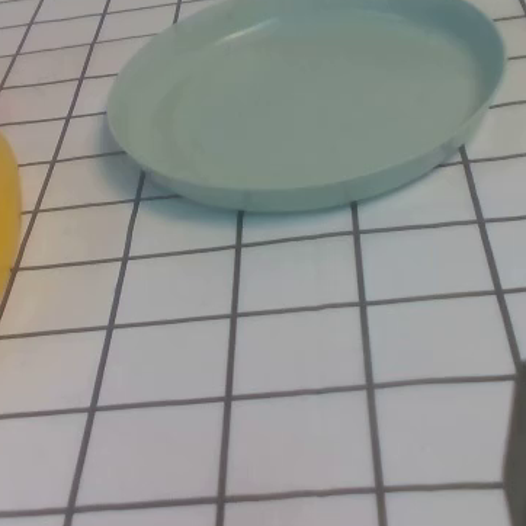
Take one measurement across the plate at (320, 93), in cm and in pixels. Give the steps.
Real size ≈ 20.6 cm
Edge pixels: (111, 129), (503, 63)
Size in pixels = sqrt((503 - 111)^2 + (129 - 63)^2) = 398 px
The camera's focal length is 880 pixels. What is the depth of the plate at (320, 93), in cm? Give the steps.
Distance = focal length * real size / size in pixels = 880 * 20.6 / 398 = 45.5 cm
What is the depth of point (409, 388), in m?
0.32
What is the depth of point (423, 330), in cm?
33.9
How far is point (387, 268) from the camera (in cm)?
37.1
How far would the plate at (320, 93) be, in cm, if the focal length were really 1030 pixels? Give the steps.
Distance = focal length * real size / size in pixels = 1030 * 20.6 / 398 = 53.3 cm
